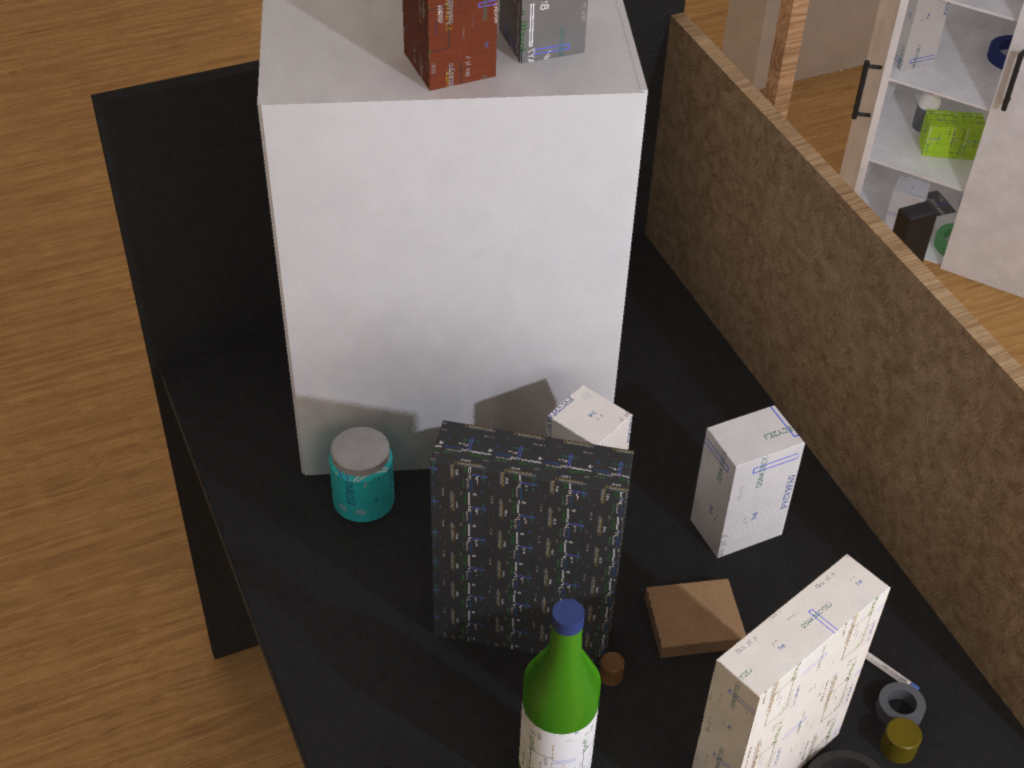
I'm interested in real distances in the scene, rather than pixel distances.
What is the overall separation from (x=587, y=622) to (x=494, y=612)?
4.15 inches

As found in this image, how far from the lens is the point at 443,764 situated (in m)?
1.55

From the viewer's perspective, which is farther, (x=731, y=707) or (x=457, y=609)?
(x=457, y=609)

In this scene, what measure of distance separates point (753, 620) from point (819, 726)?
0.663 ft

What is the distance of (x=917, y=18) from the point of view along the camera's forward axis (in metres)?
2.96

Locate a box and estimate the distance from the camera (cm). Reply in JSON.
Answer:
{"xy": [694, 617], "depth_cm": 166.6}

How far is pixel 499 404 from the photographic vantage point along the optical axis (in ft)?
5.81

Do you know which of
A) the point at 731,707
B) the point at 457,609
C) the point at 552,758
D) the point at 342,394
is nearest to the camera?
the point at 731,707

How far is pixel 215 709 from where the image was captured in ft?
7.88

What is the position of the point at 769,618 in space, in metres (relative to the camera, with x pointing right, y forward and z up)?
(0.245, 1.365, -0.223)

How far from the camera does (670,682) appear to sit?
64.14 inches

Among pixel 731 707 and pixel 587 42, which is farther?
pixel 587 42

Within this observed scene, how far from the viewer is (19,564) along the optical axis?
2.60 m

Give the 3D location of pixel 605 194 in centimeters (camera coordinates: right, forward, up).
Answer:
(10.1, 155.2, 20.5)

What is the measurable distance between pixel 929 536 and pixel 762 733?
1.367ft

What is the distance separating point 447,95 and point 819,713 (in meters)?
0.74

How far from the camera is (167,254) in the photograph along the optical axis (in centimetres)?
184.8

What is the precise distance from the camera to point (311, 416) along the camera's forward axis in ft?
5.76
